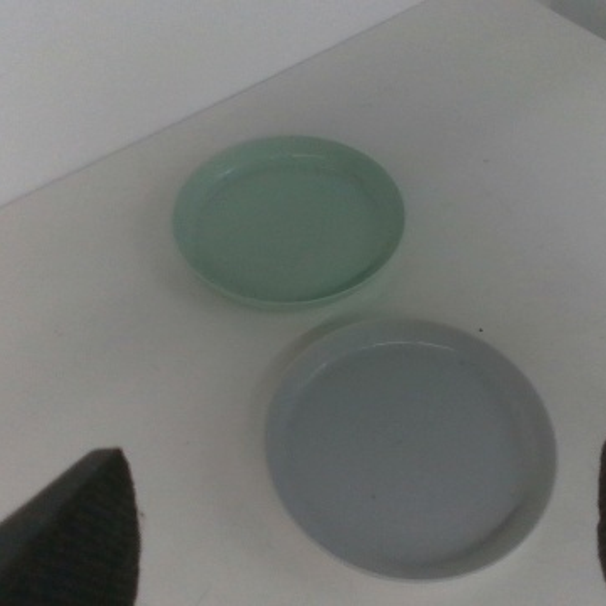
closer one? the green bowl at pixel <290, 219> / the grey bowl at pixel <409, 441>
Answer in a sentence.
When the green bowl at pixel <290, 219> and the grey bowl at pixel <409, 441> are compared by distance to the camera, the closer is the grey bowl.

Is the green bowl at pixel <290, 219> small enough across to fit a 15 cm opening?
No

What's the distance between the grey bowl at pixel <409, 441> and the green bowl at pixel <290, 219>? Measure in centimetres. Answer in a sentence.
The real-world distance between the grey bowl at pixel <409, 441> and the green bowl at pixel <290, 219> is approximately 24.1 cm.

